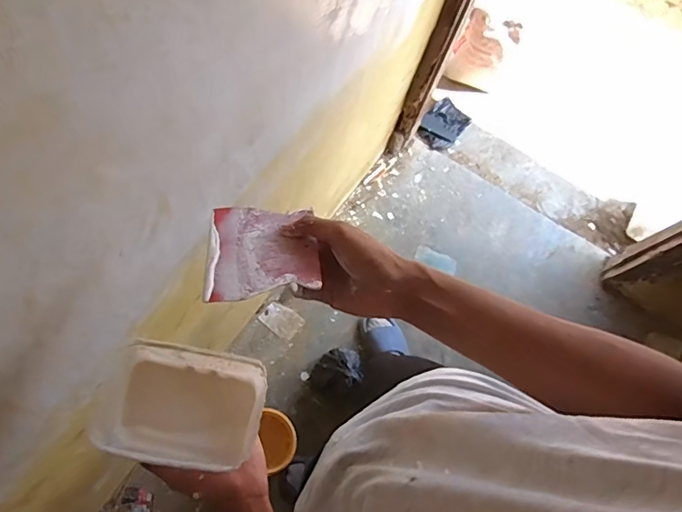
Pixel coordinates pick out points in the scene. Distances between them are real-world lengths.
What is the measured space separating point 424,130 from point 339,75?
103.3 centimetres

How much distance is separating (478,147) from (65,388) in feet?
5.265

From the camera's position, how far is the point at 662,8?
2259 mm

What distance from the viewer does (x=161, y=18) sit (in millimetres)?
380

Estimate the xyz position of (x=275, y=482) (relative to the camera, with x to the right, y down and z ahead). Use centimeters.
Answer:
(-18.4, 61.7, 133.6)

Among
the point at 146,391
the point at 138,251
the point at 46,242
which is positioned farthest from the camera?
the point at 146,391

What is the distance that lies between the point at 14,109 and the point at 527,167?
5.827 ft

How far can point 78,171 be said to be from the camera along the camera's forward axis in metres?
0.399

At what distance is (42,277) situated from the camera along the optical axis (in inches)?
17.07

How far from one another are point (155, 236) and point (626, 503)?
513 mm

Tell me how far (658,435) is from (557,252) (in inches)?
59.33

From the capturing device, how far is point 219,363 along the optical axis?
52.5 cm

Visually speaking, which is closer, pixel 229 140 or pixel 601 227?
pixel 229 140

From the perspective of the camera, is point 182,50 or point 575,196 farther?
point 575,196

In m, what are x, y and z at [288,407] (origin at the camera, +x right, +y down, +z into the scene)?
(-0.163, 0.447, 1.452)

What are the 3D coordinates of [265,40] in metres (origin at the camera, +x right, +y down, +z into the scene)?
(-0.090, -0.249, 0.561)

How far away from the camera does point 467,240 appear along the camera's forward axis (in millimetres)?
1721

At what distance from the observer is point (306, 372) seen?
1.468m

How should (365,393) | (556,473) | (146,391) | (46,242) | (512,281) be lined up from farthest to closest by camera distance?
(512,281), (365,393), (146,391), (46,242), (556,473)

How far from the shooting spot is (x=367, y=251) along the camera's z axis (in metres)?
0.443

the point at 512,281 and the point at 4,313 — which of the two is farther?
the point at 512,281

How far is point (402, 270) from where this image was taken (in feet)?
1.459

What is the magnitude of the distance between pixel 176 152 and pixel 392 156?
1.282m
